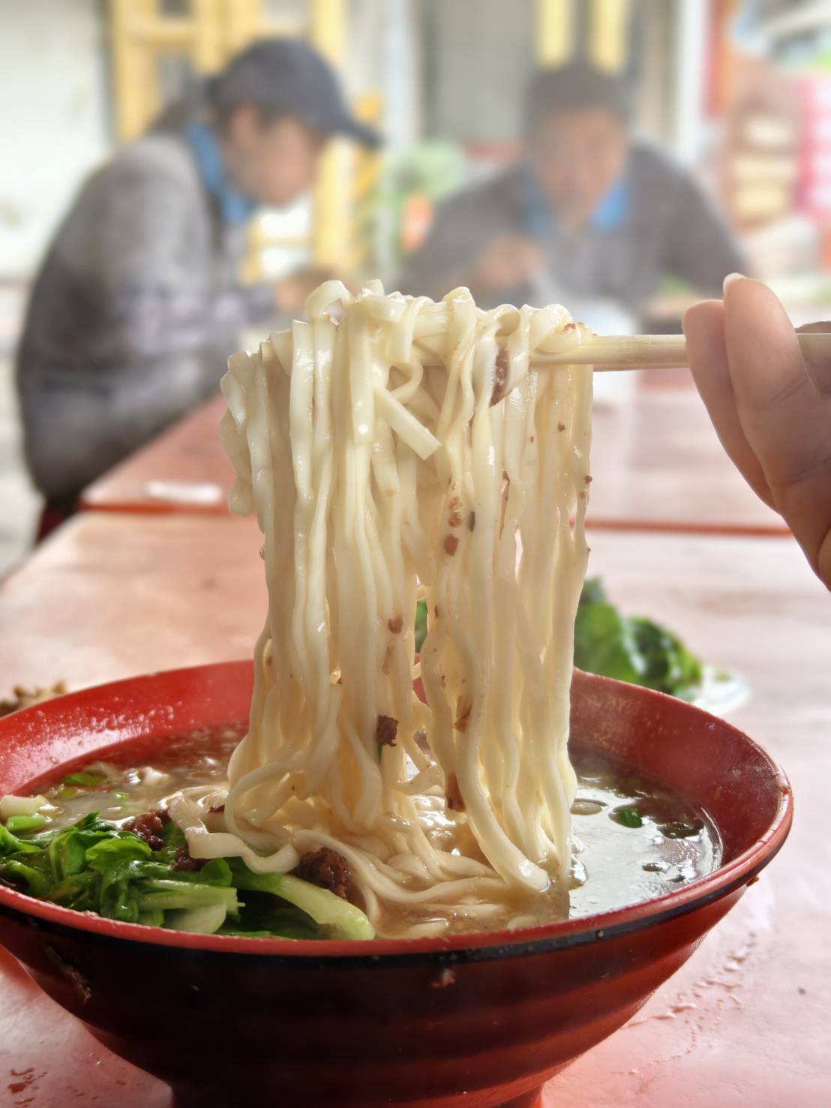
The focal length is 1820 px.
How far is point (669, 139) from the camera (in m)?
2.888
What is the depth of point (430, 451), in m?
0.640
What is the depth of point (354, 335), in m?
0.641
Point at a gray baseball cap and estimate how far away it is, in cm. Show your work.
Position in the image: (290, 88)
Edge pixels: (229, 63), (379, 136)
Span in the image = √((379 - 229)² + (136 - 63)²) = 167 px
Physical span ≈ 22.5 cm
Distance = focal length · physical span / span in the image = 1820 · 22.5 / 167 = 245.2 cm
